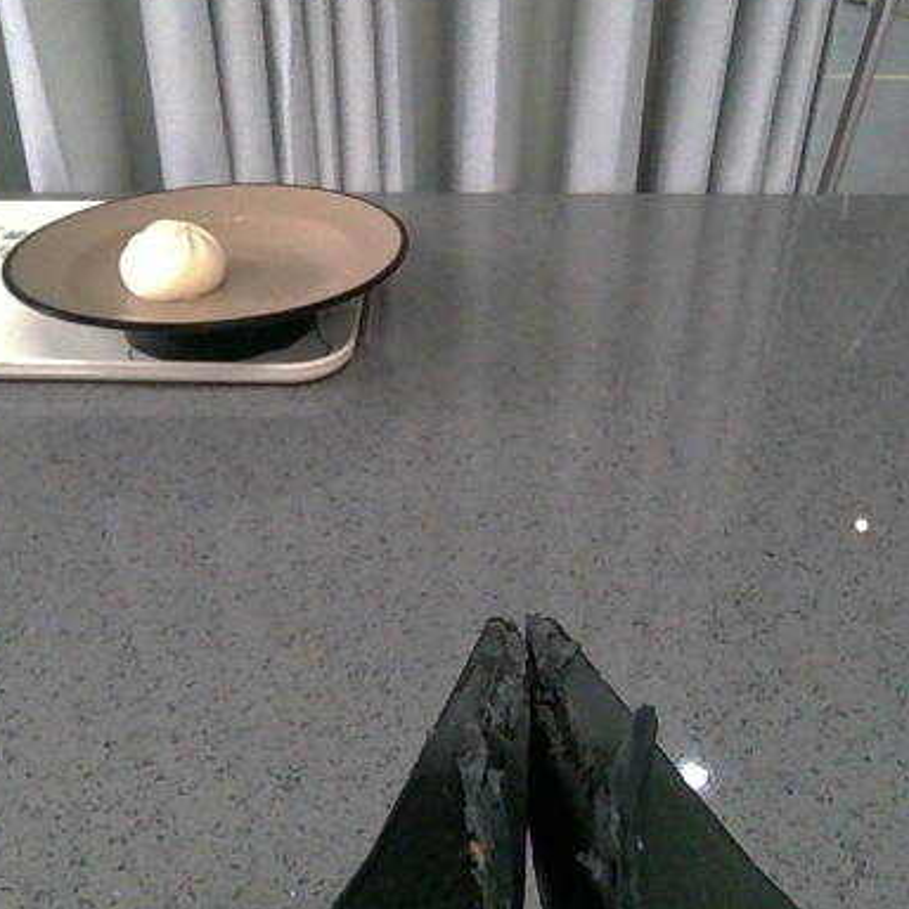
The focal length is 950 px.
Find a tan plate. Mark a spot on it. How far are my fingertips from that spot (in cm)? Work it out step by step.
Where the fingertips would meet: pixel (496, 642), depth ≈ 10.0 cm
Tan plate: pixel (304, 247), depth ≈ 59.6 cm
Ahead = object depth - fingertip depth = 59.6 - 10.0 = 49.6 cm
Right of the fingertips ≈ -8.3 cm
Down from the fingertips ≈ -13.8 cm
Total distance = √(ahead² + right² + down²) = √(49.6² + (-8.3)² + (-13.8)²) = 52.1 cm
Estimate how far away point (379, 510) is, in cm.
40.1
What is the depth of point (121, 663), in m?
0.321
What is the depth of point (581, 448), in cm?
44.6
